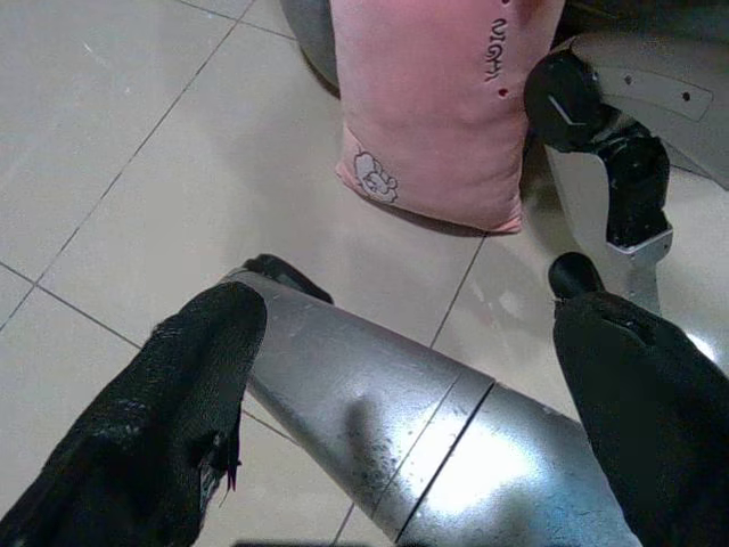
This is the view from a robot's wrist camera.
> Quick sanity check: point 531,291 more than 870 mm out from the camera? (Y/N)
N
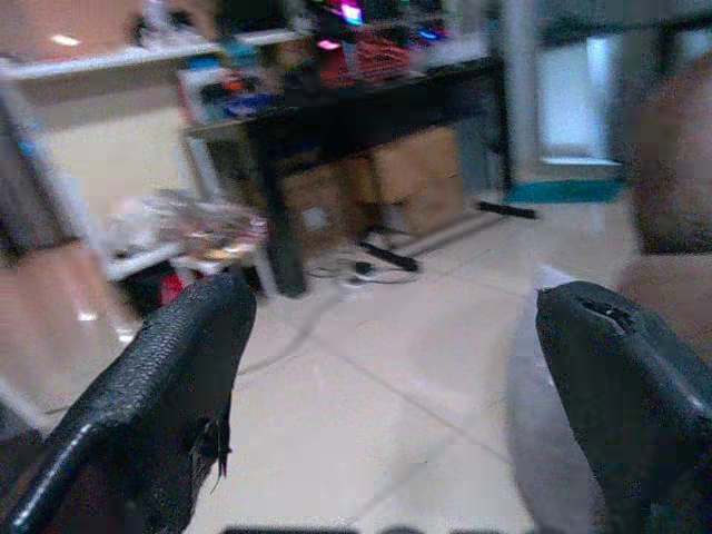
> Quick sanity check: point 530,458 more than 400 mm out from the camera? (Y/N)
Y
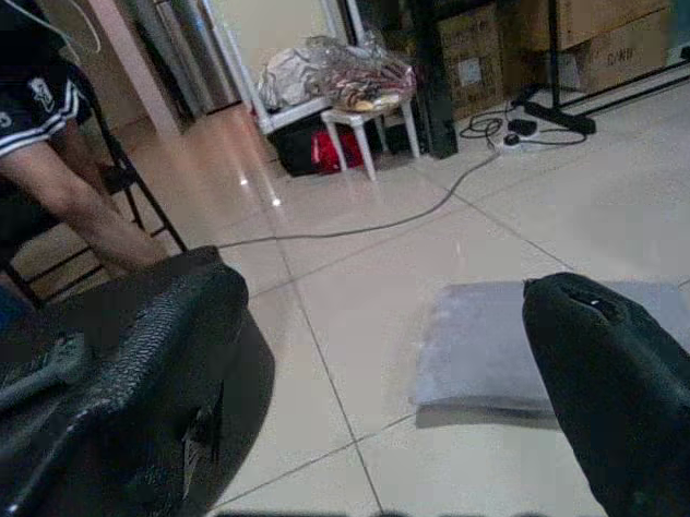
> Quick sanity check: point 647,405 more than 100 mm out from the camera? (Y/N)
N
